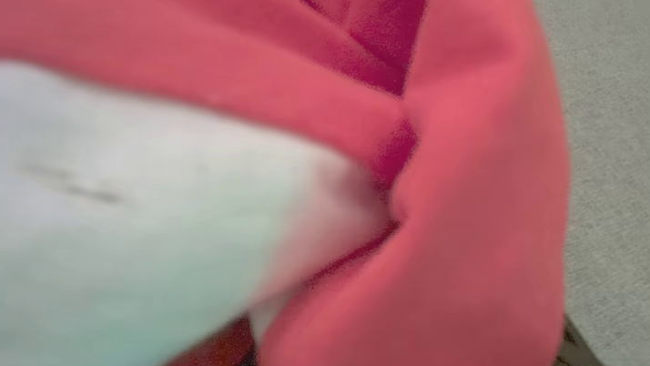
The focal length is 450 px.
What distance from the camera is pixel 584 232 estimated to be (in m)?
0.20

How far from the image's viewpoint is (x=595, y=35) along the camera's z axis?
0.31 m

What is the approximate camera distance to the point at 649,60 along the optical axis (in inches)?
11.71

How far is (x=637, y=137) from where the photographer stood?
0.24 metres

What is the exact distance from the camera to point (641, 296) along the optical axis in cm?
18.2

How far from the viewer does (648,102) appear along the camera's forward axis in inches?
10.52

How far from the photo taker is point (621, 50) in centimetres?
30.0

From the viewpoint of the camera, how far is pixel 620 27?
0.32 m
